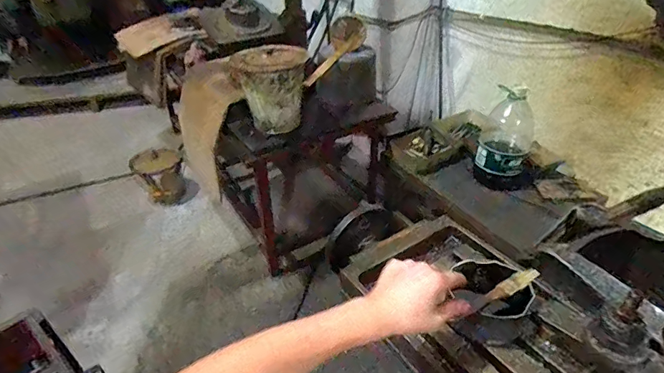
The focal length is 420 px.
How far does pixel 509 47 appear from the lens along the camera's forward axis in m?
1.839

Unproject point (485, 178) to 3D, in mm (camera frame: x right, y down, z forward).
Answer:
(573, -31, 1559)

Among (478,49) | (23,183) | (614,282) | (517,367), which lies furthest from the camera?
(23,183)

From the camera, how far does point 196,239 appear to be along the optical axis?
200.8 centimetres

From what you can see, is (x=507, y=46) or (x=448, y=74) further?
(x=448, y=74)

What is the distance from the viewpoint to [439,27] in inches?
80.56

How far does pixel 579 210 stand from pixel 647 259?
13.4 cm

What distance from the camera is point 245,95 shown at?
1.502 metres

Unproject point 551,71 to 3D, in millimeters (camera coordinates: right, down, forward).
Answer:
(891, -468, 1702)

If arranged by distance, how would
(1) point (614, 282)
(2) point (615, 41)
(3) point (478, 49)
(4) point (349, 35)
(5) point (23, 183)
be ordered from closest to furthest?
(1) point (614, 282) < (2) point (615, 41) < (4) point (349, 35) < (3) point (478, 49) < (5) point (23, 183)

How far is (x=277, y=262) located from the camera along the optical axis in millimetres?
1815

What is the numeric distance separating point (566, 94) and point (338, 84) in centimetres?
92.1

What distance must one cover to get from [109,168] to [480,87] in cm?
207.0

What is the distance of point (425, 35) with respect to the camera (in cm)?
209.2

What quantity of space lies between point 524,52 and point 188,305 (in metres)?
1.767

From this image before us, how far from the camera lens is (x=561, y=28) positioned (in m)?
1.581

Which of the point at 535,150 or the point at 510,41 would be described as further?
the point at 510,41

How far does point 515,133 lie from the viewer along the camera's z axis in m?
1.479

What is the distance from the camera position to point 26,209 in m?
2.236

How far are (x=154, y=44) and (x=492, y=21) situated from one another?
66.71 inches

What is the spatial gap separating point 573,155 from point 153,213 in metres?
2.062

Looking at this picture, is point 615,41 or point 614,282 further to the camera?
point 615,41

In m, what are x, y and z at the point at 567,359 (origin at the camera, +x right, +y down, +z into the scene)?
(0.301, 0.221, 0.535)
